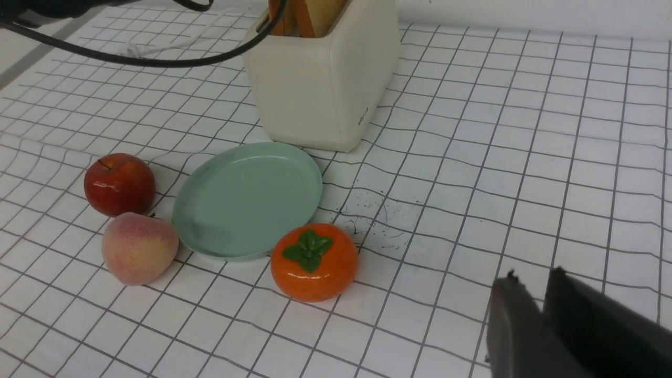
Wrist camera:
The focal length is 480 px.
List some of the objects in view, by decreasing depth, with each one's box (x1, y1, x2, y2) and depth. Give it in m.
green plate: [172, 142, 322, 261]; 0.605 m
red apple: [84, 153, 156, 217]; 0.576 m
peach: [102, 212, 180, 286]; 0.503 m
orange persimmon: [270, 224, 359, 302]; 0.463 m

